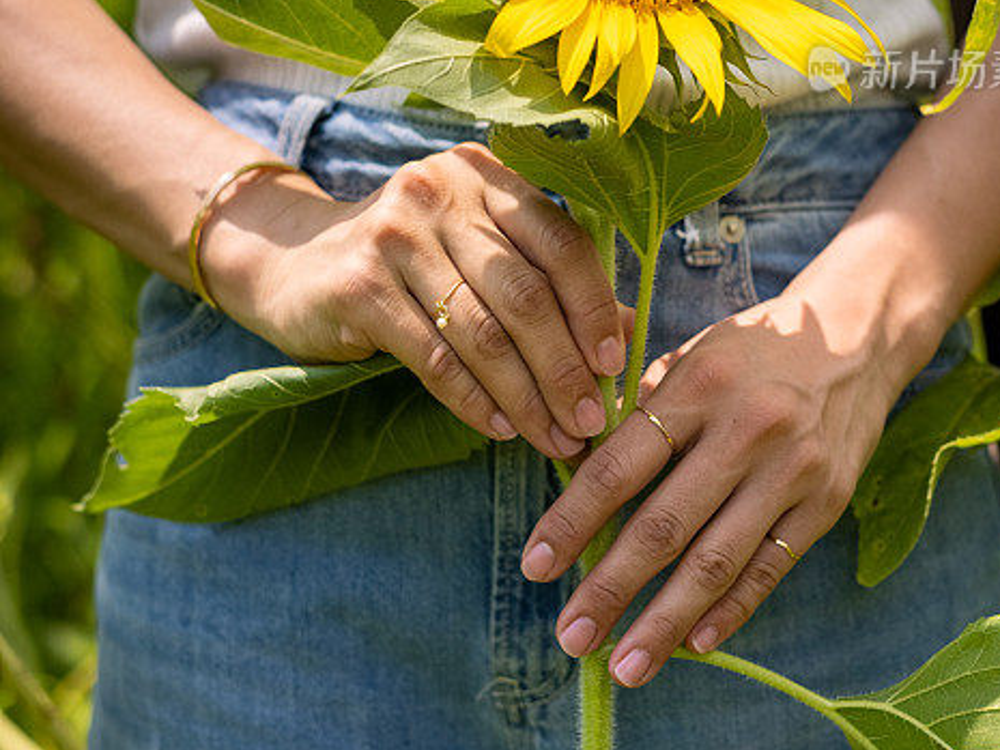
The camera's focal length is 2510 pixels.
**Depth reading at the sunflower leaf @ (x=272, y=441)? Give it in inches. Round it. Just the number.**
42

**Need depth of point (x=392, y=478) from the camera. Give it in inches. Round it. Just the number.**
43

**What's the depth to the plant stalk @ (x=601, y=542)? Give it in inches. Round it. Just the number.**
39

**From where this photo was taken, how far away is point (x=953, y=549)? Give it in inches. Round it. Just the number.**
44

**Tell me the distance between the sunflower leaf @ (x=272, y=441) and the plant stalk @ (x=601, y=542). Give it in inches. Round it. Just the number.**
7

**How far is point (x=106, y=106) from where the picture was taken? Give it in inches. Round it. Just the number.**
44

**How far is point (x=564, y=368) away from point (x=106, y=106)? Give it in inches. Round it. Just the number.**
11

